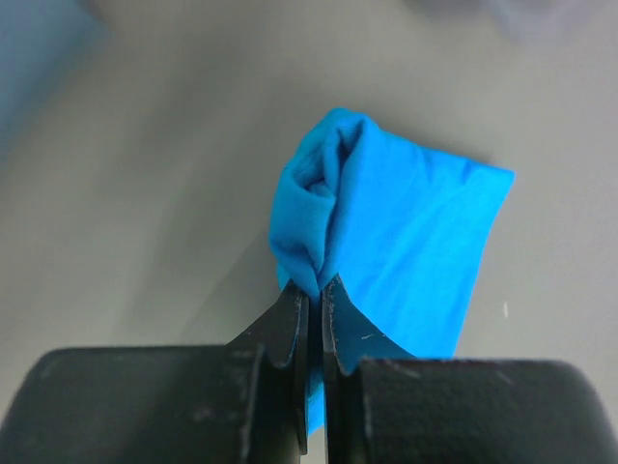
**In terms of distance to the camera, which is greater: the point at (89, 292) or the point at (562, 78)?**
point at (562, 78)

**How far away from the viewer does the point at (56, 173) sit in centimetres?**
19.5

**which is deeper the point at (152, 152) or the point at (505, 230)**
point at (505, 230)

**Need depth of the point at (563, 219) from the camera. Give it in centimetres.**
34.7

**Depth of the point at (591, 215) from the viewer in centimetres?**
36.1

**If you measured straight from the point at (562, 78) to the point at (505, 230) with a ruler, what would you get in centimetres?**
13.1

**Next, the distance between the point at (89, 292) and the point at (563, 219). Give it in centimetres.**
38.8

